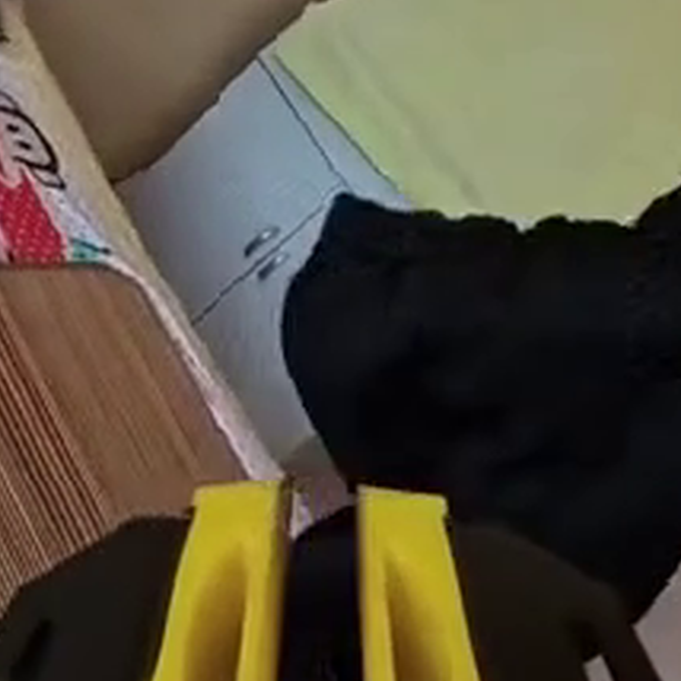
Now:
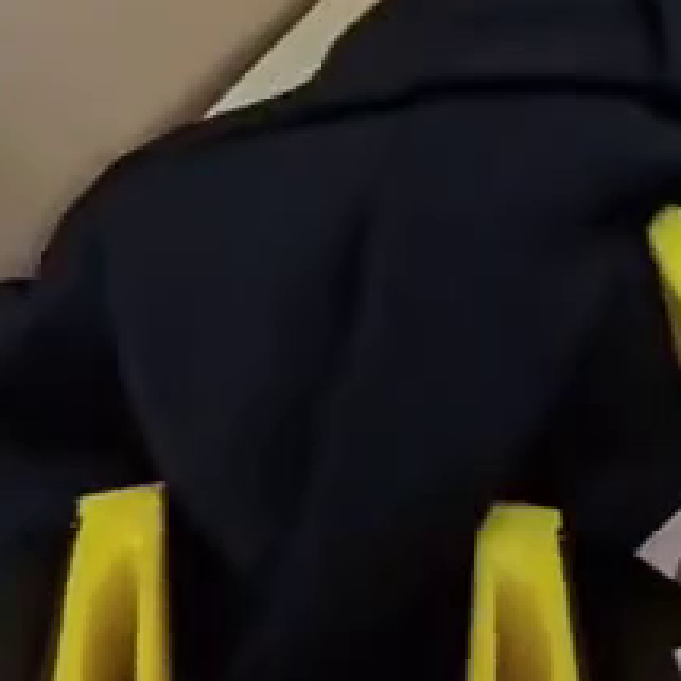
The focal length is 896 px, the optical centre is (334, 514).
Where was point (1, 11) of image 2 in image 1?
out of view
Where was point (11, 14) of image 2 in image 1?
out of view
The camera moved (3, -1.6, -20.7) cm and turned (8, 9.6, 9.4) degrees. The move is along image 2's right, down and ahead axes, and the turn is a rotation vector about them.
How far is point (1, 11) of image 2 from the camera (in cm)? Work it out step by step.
Same point in image 1: out of view, so can't triangulate
Depth: about 159.7 cm
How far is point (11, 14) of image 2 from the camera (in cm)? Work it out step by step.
Same point in image 1: out of view, so can't triangulate
Depth: about 162.3 cm
